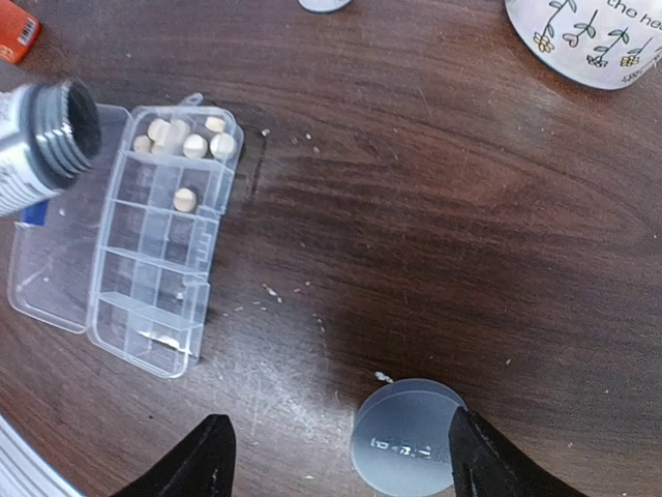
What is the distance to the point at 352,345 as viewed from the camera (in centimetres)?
14.6

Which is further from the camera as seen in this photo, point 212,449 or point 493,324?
point 493,324

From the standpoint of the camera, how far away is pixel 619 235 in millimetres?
128

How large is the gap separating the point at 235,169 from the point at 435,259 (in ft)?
0.33

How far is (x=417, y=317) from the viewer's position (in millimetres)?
142

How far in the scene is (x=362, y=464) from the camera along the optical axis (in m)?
0.12

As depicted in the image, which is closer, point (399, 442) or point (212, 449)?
point (212, 449)

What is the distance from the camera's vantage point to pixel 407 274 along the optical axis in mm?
144

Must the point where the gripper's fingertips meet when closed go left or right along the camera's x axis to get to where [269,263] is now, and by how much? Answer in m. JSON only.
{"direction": "left", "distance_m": 0.031}

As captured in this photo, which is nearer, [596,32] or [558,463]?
[596,32]

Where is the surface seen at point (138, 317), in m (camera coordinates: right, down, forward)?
(-0.101, 0.036, 0.157)

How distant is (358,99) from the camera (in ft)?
0.51

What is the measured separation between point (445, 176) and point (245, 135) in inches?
3.78

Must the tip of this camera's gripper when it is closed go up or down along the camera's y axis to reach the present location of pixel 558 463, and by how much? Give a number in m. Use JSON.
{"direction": "down", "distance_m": 0.051}

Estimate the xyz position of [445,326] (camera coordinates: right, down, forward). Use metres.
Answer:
(0.046, 0.034, 0.140)

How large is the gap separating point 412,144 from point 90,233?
18.7 cm

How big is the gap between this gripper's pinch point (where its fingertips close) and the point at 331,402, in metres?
0.06

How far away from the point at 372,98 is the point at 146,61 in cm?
14.9

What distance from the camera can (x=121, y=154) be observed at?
162mm

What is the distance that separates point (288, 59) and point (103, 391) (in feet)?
0.71

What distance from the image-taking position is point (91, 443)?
0.548ft

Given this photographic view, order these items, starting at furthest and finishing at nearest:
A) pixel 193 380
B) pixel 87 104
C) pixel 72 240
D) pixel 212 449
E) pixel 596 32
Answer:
pixel 72 240
pixel 193 380
pixel 87 104
pixel 596 32
pixel 212 449

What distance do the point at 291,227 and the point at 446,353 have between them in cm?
8.7

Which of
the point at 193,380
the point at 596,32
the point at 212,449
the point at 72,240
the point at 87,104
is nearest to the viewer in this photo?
the point at 212,449

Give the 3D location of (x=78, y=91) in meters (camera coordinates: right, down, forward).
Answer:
(-0.109, -0.065, 0.110)

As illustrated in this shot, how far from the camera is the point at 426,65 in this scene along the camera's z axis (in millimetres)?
150

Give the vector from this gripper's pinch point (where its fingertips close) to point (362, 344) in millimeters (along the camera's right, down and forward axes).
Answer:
(10, -13, 53)
